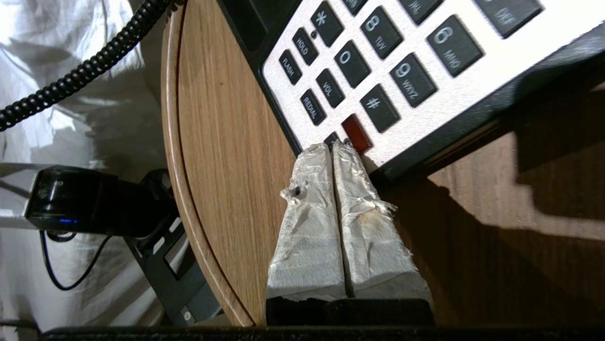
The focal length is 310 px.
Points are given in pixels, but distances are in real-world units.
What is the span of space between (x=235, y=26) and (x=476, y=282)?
0.174 m

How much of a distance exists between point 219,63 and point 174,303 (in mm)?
394

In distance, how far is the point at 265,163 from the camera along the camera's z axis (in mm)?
208

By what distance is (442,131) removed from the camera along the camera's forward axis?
0.315ft

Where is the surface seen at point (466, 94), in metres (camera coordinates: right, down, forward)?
(0.048, -0.023, 0.089)

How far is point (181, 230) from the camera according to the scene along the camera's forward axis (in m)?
0.509

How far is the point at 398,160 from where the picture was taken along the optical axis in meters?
0.109

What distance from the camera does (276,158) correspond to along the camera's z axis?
20.1 centimetres

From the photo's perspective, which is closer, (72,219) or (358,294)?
(358,294)

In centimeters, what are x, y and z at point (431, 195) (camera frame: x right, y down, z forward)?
(5.9, 1.1, 14.0)

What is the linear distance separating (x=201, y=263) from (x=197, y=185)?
0.221 ft

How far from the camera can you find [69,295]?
685 mm

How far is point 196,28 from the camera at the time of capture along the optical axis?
239mm

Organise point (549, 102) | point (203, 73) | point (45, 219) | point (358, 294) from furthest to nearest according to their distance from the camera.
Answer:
point (45, 219) > point (203, 73) > point (549, 102) > point (358, 294)

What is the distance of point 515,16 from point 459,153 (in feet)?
0.206

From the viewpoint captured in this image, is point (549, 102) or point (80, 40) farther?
point (80, 40)

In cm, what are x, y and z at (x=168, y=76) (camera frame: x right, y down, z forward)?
(-12.1, -8.5, 26.9)

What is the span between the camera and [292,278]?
7.3 centimetres

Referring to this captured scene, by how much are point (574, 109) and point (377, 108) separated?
2.69 inches

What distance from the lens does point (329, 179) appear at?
10.0 cm

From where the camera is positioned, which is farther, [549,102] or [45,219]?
[45,219]

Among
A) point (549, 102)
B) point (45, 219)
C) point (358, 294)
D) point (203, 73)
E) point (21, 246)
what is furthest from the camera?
point (21, 246)
